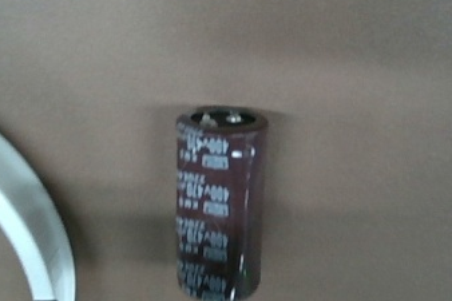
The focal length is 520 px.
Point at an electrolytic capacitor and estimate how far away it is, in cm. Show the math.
Position in the image: (218, 206)
Opposite edges: (177, 203), (262, 207)
Size in the image = √((262 - 177)² + (207 - 203)²) = 85 px
True size ≈ 2.8 cm
Distance from the camera = focal length × true size / size in the image = 520 × 2.8 / 85 = 17.1 cm
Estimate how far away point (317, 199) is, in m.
0.19
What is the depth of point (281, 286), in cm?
20.6
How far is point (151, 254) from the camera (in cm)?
20.2
